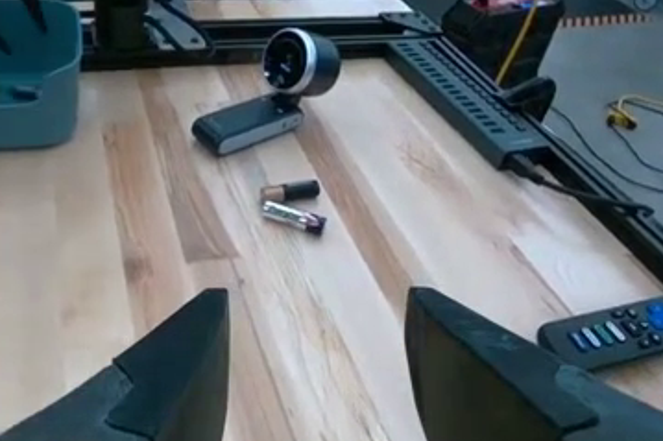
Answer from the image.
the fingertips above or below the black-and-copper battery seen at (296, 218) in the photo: below
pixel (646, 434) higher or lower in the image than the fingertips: lower
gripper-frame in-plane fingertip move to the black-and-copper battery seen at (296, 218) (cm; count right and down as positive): 1.9, 11.2
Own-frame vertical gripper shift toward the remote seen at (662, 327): down
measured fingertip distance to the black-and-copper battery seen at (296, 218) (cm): 36.0
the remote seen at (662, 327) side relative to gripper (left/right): right
